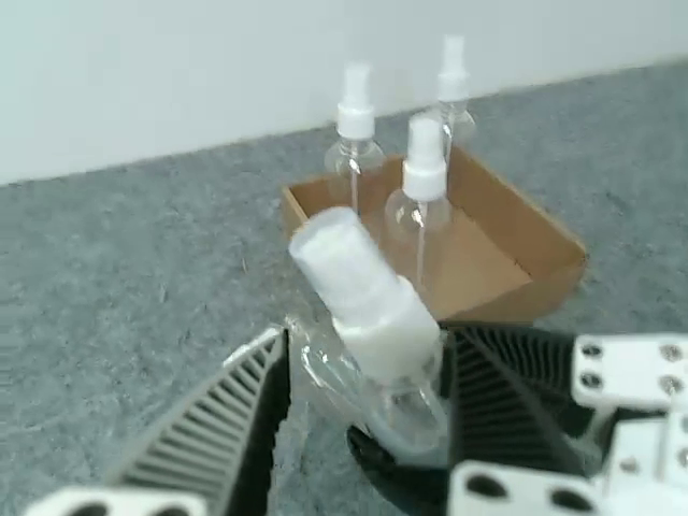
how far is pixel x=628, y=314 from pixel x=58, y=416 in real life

37 centimetres

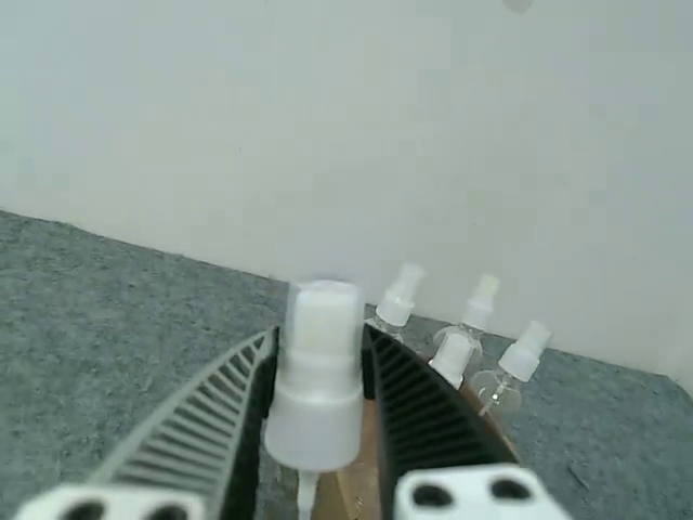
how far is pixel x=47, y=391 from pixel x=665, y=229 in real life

66 centimetres

